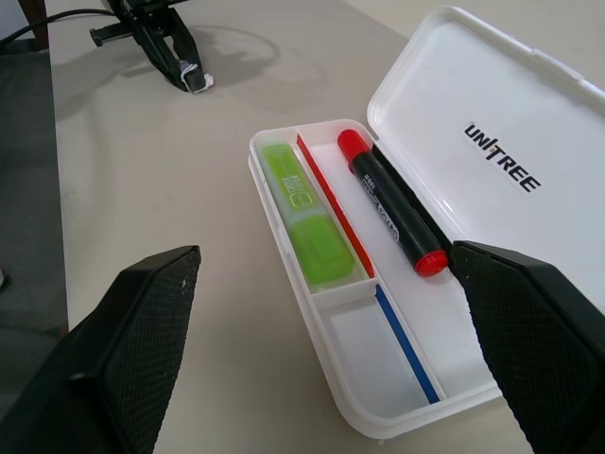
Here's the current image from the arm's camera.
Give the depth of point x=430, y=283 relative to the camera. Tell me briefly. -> I'd say 0.209 m.
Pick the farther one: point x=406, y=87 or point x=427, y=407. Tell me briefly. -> Point x=406, y=87 lies farther out.
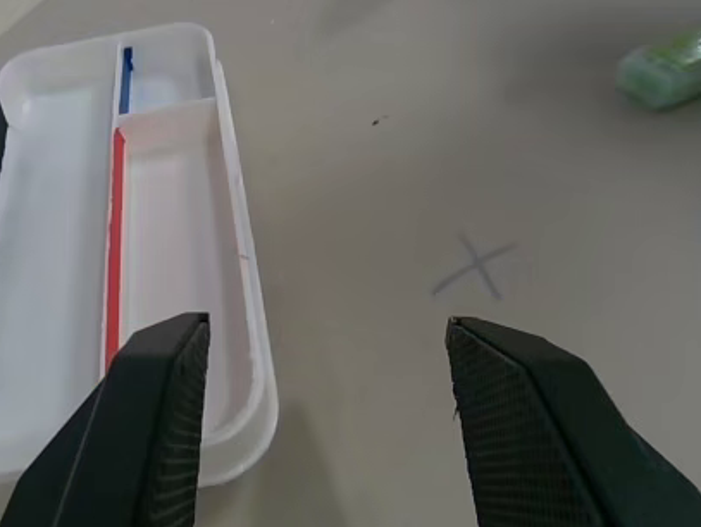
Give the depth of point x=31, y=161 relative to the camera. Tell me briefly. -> I'd say 0.247 m.
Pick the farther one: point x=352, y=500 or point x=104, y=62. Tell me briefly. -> Point x=104, y=62 lies farther out.
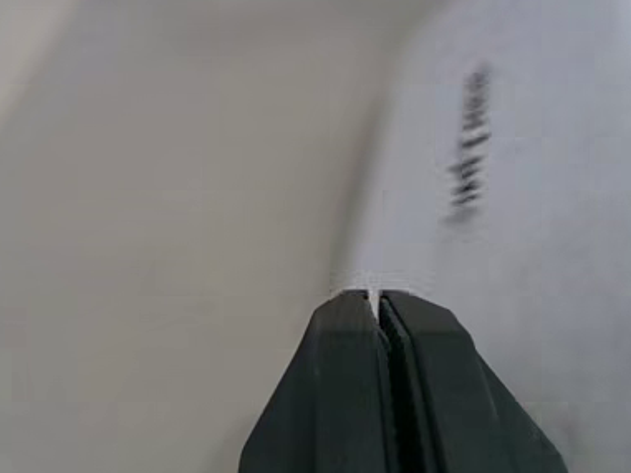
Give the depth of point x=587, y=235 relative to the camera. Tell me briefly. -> I'd say 0.091 m.
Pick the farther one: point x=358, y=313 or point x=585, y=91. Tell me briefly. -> Point x=585, y=91 lies farther out.
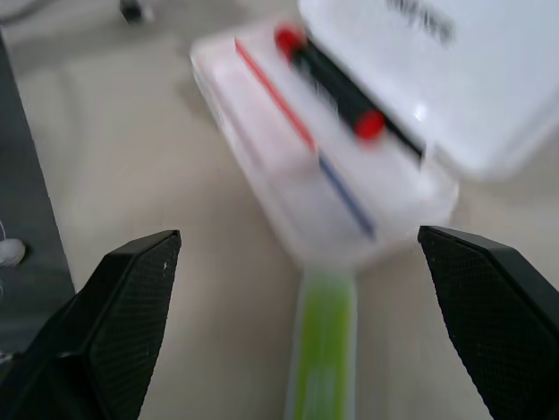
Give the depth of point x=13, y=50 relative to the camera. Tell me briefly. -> I'd say 0.335 m.
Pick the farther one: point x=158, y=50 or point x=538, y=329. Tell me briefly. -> Point x=158, y=50 lies farther out.
